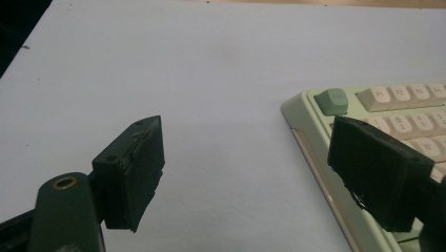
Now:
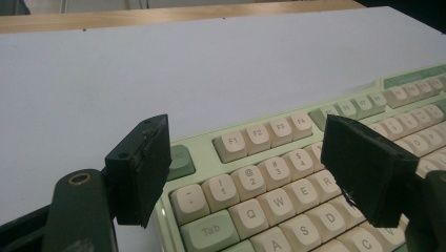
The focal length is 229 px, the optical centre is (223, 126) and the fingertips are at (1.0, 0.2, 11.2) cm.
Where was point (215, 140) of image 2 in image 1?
[359, 93]
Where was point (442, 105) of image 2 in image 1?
out of view
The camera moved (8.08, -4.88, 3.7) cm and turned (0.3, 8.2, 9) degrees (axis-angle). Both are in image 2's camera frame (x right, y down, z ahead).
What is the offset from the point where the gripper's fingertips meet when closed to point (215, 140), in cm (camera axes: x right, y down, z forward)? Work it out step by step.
Match in image 1: (359, 93)
Lens distortion: small
With the camera's turn undone = (359, 93) rotated by (-0.3, -8.2, -9) degrees = (312, 79)
Parallax in x = 312 - 215 = 97 px
Pixels from centre = 312 - 223 = 89 px
Depth = (focal length · move right - pixels from centre · move ahead) / parallax = (229 · 8.08 - 89 · 3.7) / 97 = (1850.32 - 329.3) / 97 = 1521.02 / 97 = 15.7 cm
Right of the camera = (x - centre x) · depth / focal length = (215 - 223) · 15.7 / 229 = -0.5 cm
Down from the camera = (y - centre y) · depth / focal length = (140 - 126) · 15.7 / 229 = 1.0 cm
From the fingertips = (right, down, depth) - fingertips = (-0.5, 1.0, 15.7) - (1.0, 0.2, 11.2) = (-1.5, 0.8, 4.5) cm
If I closed now, would that point be between the fingertips? no
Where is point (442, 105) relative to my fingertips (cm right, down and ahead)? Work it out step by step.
Match in image 1: out of view, so can't triangulate
Depth by eye ≈ 20.8 cm
Right of the camera ≈ 20.1 cm
Down from the camera ≈ -1.9 cm
From the fingertips = (right, down, depth) - fingertips = (20.1, -1.9, 20.8) - (1.0, 0.2, 11.2) = (19.1, -2.1, 9.6) cm
If I closed now, would that point be between the fingertips? no
